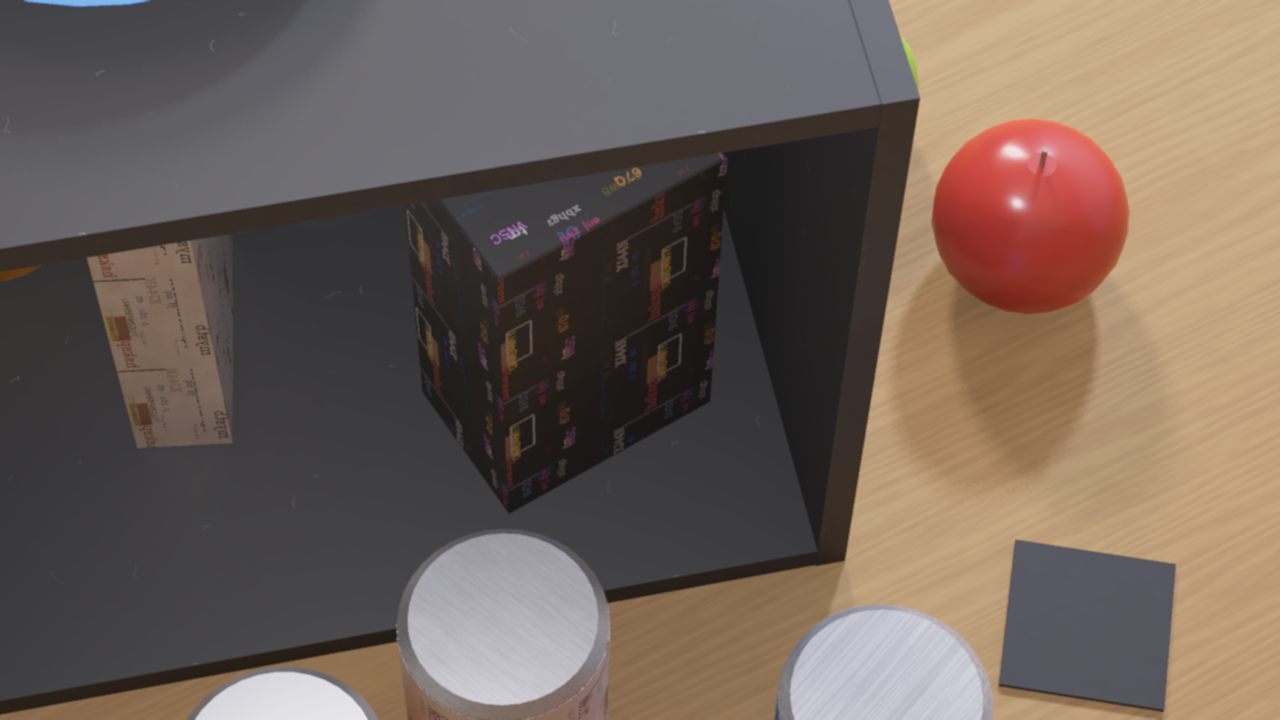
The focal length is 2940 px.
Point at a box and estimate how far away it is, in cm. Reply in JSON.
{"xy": [567, 316], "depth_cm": 105.5}
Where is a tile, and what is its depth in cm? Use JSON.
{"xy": [1088, 625], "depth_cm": 114.0}
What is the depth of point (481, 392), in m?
1.097
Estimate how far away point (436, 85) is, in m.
0.895
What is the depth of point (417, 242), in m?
1.074
